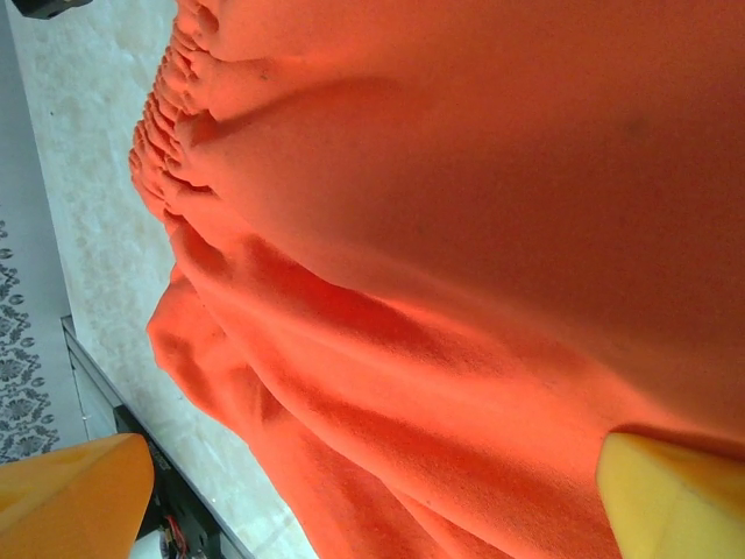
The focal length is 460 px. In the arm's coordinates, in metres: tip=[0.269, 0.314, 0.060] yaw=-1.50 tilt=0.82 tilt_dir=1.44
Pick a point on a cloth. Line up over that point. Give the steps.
Cloth: pixel (454, 220)
Going straight down, the gripper lands at: (449, 410)
Offset right in the picture ≈ -0.003 m
Offset up in the picture ≈ 0.045 m
Picture right, in the arm's axes = (cos(yaw), sin(yaw)) = (cos(-1.50), sin(-1.50)) = (0.071, -0.997)
Picture up, in the arm's axes = (-sin(yaw), cos(yaw)) = (0.997, 0.071)
Move = offset right × picture right + offset up × picture up = -0.003 × (0.071, -0.997) + 0.045 × (0.997, 0.071) = (0.045, 0.006) m
New position = tip + move = (0.269, 0.314) + (0.045, 0.006) = (0.314, 0.320) m
Distance to move = √(0.045² + 0.006²) = 0.045 m
Already lined up (within 0.02 m)? 0.045 ≥ 0.02, so no
